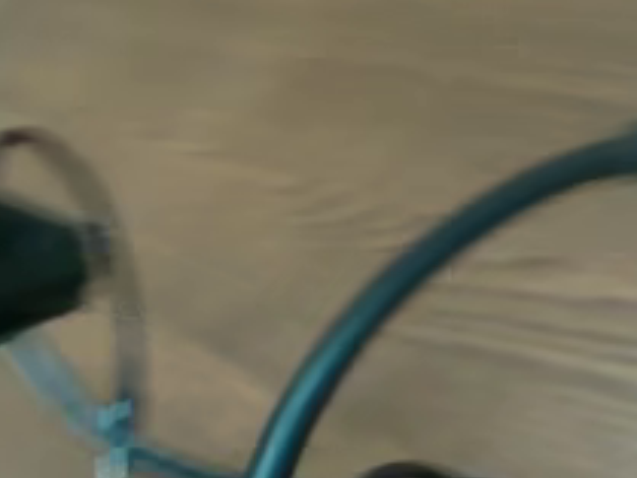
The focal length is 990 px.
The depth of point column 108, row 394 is 0.603 meters.
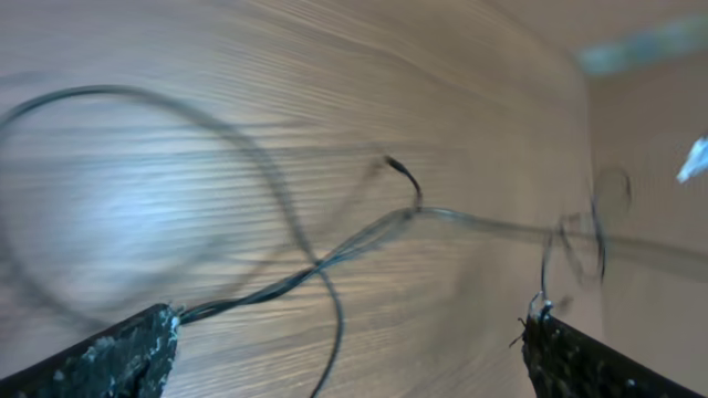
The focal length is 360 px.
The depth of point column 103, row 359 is 0.068 meters.
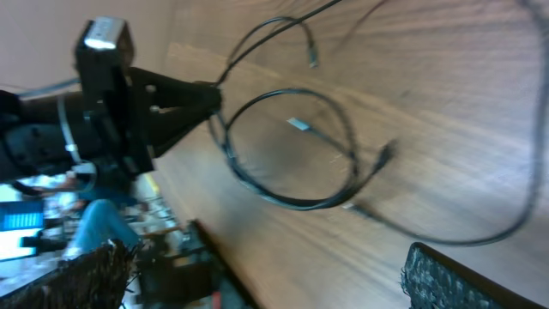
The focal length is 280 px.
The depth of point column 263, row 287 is 0.452 meters.
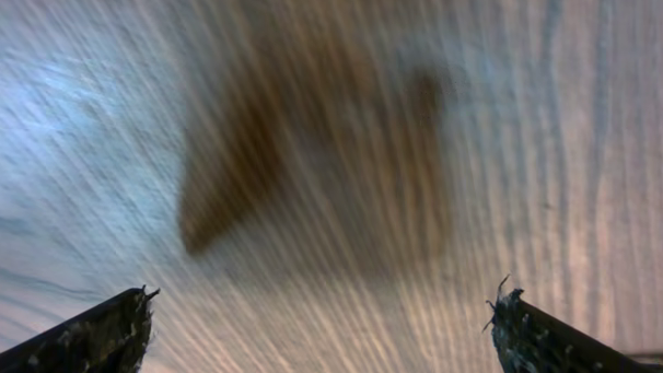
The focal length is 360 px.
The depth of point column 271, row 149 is 0.096 meters.
